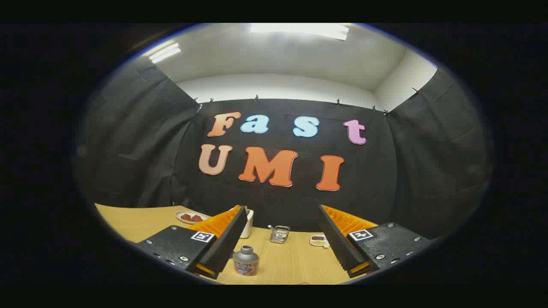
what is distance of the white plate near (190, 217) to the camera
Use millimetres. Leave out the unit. 689
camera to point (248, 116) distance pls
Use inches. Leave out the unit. 42.3
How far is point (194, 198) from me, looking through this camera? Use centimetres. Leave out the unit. 92.6
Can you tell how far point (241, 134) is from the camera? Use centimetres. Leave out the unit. 102.8
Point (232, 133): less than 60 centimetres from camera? No.
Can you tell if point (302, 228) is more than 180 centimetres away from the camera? No.
